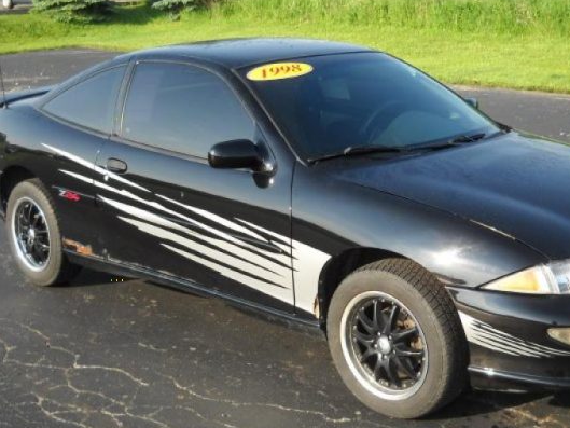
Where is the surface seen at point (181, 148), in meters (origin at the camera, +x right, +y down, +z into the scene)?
(-0.56, -0.36, 5.19)

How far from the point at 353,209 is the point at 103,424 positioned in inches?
59.9

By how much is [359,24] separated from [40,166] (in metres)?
17.0

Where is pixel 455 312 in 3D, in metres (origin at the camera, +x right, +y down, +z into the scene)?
(0.73, 0.42, 4.00)

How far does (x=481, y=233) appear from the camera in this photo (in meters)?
4.05

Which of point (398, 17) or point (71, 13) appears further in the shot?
point (71, 13)

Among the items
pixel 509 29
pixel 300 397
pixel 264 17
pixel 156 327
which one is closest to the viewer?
pixel 300 397

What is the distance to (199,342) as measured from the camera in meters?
5.32

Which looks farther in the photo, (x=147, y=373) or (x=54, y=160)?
(x=54, y=160)

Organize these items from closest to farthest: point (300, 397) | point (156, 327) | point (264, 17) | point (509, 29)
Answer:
point (300, 397)
point (156, 327)
point (509, 29)
point (264, 17)

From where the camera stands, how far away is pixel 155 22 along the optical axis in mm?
27019

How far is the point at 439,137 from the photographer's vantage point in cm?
508

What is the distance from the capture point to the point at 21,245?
646 cm

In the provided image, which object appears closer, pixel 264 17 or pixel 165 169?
pixel 165 169

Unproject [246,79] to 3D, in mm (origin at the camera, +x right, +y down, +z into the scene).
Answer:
(-206, -719, 5074)

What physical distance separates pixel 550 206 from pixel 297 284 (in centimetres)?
125

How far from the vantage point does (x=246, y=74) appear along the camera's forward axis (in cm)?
511

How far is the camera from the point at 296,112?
4931mm

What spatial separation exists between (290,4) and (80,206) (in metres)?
19.1

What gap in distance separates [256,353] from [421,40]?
15437 millimetres

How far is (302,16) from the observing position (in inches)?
930

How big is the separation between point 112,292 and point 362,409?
7.77 ft

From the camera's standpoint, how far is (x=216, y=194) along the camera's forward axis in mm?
4913
